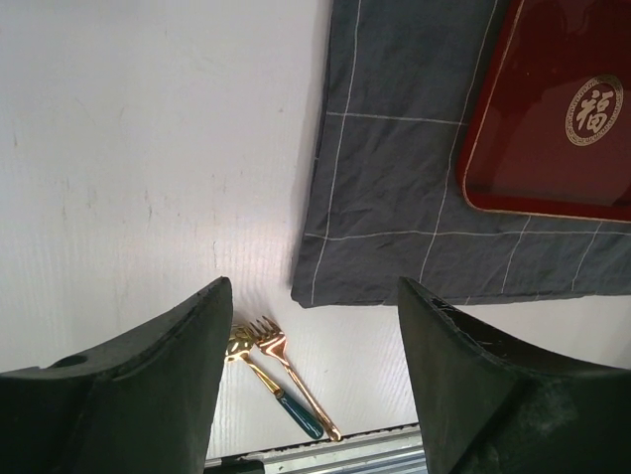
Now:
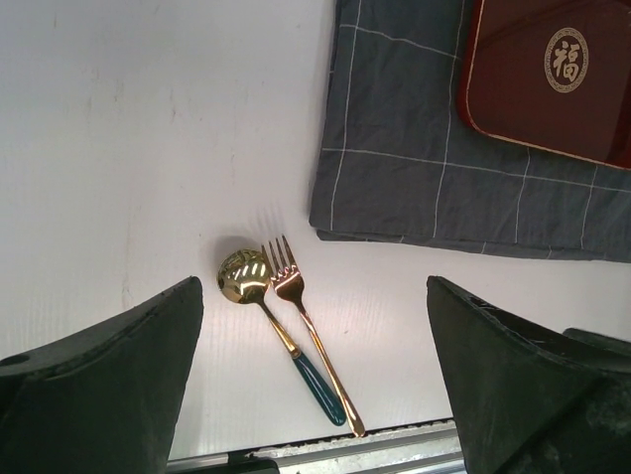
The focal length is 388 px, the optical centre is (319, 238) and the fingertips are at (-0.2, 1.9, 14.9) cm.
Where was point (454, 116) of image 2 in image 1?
[452, 186]
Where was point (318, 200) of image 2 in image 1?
[300, 279]
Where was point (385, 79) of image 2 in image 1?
[375, 163]
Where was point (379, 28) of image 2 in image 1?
[372, 110]
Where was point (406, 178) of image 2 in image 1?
[391, 252]
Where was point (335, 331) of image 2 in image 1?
[316, 371]
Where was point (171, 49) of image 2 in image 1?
[141, 152]
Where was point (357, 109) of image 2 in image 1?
[342, 197]
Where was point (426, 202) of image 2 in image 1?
[411, 269]
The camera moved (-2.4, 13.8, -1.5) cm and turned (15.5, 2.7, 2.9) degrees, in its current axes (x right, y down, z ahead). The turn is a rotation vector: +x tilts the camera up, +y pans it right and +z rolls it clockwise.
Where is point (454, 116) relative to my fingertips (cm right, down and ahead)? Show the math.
Match in image 1: (452, 186)
Lens distortion: small
Corrected for the turn = (452, 186) rotated by (-15.5, -2.7, -2.9) degrees = (431, 285)
Shift in y = 285 - 116 = 169 px
Pixels from centre = 285 - 238 = 47 px
Depth = (focal length * move down - pixels from centre * move ahead) / shift = (388 * 13.8 - 47 * (-1.5)) / 169 = (5354.4 - (-70.5)) / 169 = 5424.9 / 169 = 32.1 cm
Right of the camera = (x - centre x) * depth / focal length = (454 - 319) * 32.1 / 388 = 11.2 cm
Down from the camera = (y - centre y) * depth / focal length = (116 - 238) * 32.1 / 388 = -10.1 cm
Offset = (right, down, depth) - fingertips = (11.2, -10.1, 32.1) - (-0.2, 1.9, 14.9) = (11.4, -12.0, 17.2) cm
Between the fingers? no
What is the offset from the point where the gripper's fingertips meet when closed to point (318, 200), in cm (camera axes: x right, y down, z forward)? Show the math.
Match in image 1: (300, 279)
Lens distortion: small
Corrected for the turn = (300, 279) rotated by (-15.5, -2.7, -2.9) degrees = (285, 393)
Shift in y = 393 - 200 = 193 px
Pixels from centre = 393 - 238 = 155 px
Depth = (focal length * move down - pixels from centre * move ahead) / shift = (388 * 13.8 - 155 * (-1.5)) / 193 = (5354.4 - (-232.5)) / 193 = 5586.9 / 193 = 28.9 cm
Right of the camera = (x - centre x) * depth / focal length = (318 - 319) * 28.9 / 388 = -0.1 cm
Down from the camera = (y - centre y) * depth / focal length = (200 - 238) * 28.9 / 388 = -2.8 cm
Offset = (right, down, depth) - fingertips = (-0.1, -2.8, 28.9) - (-0.2, 1.9, 14.9) = (0.1, -4.7, 14.0) cm
Between the fingers? no
